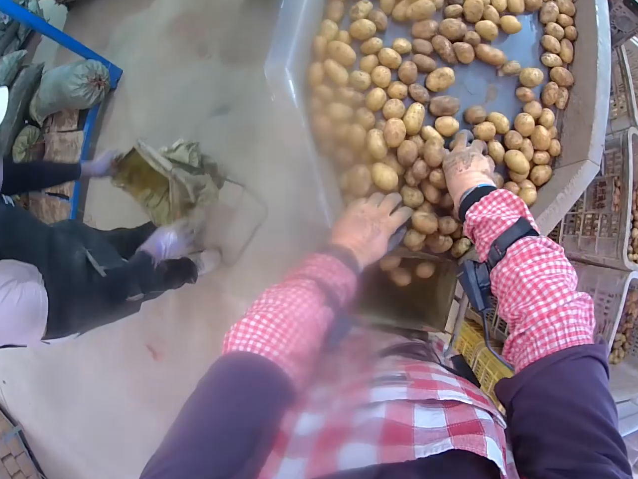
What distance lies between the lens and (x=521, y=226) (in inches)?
11.48

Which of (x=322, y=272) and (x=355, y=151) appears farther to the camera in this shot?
(x=355, y=151)

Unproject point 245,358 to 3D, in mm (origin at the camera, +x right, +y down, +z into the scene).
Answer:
(-73, 117, 282)

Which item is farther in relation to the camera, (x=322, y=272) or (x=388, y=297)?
(x=388, y=297)

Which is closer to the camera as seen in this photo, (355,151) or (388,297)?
(355,151)

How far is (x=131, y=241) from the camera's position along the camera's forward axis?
1016 millimetres

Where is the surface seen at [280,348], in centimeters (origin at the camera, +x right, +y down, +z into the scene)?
(-4.0, 11.2, 30.1)

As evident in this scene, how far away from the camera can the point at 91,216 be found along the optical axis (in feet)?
4.87

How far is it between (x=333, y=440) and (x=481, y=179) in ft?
1.27

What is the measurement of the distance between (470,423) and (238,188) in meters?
1.36

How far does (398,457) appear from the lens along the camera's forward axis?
159 mm

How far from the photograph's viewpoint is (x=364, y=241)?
1.567 ft

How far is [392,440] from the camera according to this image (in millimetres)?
180

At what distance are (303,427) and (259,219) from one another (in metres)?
1.31

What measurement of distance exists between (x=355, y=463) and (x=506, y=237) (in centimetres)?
28.3

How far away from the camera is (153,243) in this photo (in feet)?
2.23

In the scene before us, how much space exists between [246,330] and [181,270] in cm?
97.2

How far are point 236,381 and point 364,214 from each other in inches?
12.54

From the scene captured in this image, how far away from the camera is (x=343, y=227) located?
0.49 metres

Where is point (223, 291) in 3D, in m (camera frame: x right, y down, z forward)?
(-0.485, 0.259, 1.484)

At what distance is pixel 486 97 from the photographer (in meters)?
0.46
